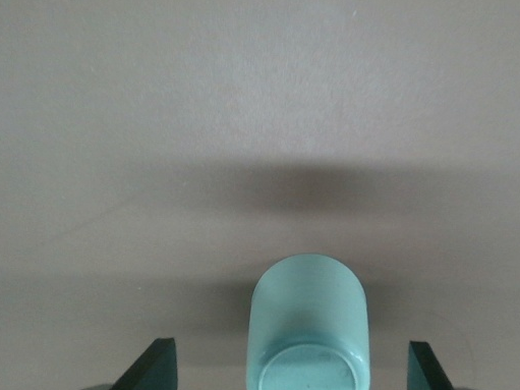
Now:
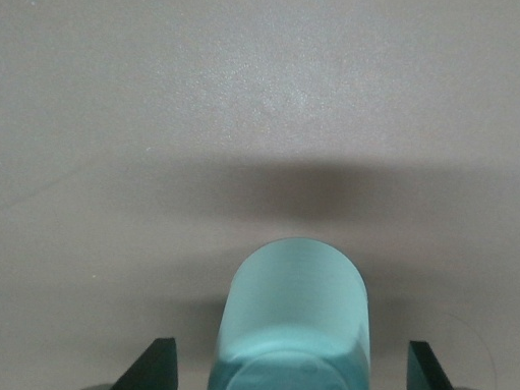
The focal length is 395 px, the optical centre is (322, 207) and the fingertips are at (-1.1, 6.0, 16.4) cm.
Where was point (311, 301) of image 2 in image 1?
[324, 307]
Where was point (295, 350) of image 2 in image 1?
[313, 345]
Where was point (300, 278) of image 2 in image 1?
[313, 288]
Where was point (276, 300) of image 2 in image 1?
[295, 306]
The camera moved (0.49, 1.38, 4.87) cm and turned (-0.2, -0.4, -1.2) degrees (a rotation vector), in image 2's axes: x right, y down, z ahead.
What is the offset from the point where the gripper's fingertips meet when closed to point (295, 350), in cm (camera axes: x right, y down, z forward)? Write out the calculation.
Same point in image 1: (313, 345)
Lens distortion: small
Without the rotation = (313, 345) rotated by (0.2, 0.4, 1.2) degrees = (313, 343)
Parallax in x = 313 - 295 = 18 px
Pixels from centre = 313 - 322 = -9 px
Depth = (focal length * move right - pixels from centre * move ahead) / parallax = (395 * 0.49 - (-9) * 4.87) / 18 = (193.55 - (-43.83)) / 18 = 237.38 / 18 = 13.2 cm
Right of the camera = (x - centre x) * depth / focal length = (295 - 322) * 13.2 / 395 = -0.9 cm
Down from the camera = (y - centre y) * depth / focal length = (350 - 207) * 13.2 / 395 = 4.8 cm
From the fingertips = (right, down, depth) - fingertips = (-0.9, 4.8, 13.2) - (-1.1, 6.0, 16.4) = (0.2, -1.2, -3.2) cm
Between the fingers? maybe
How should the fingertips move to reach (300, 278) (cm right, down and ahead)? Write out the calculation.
Same point in image 1: (313, 288)
Lens distortion: small
Without the rotation = (313, 288) rotated by (0.2, 0.4, 1.2) degrees = (314, 286)
Parallax in x = 314 - 300 = 14 px
Pixels from centre = 314 - 322 = -8 px
Depth = (focal length * move right - pixels from centre * move ahead) / parallax = (395 * 0.49 - (-8) * 4.87) / 14 = (193.55 - (-38.96)) / 14 = 232.51 / 14 = 16.6 cm
Right of the camera = (x - centre x) * depth / focal length = (300 - 322) * 16.6 / 395 = -0.9 cm
Down from the camera = (y - centre y) * depth / focal length = (278 - 207) * 16.6 / 395 = 3.0 cm
From the fingertips = (right, down, depth) - fingertips = (-0.9, 3.0, 16.6) - (-1.1, 6.0, 16.4) = (0.2, -3.0, 0.2) cm
Between the fingers? no
